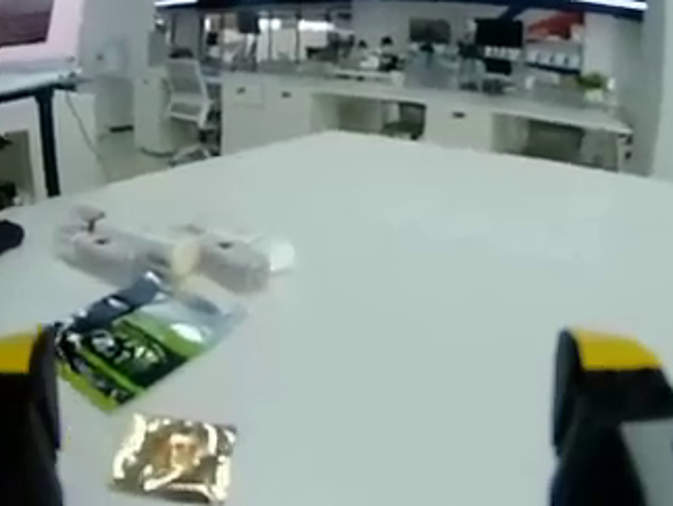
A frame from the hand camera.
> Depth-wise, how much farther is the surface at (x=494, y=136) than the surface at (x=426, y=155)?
about 136.5 cm
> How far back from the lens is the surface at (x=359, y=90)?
about 279.4 cm
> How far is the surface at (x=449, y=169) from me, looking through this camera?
about 85.8 cm
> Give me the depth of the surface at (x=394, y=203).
about 65.8 cm
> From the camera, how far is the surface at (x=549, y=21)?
about 405.2 cm
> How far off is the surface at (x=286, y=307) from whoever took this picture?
about 38.5 cm
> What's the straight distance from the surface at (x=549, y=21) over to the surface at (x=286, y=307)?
about 512.4 cm
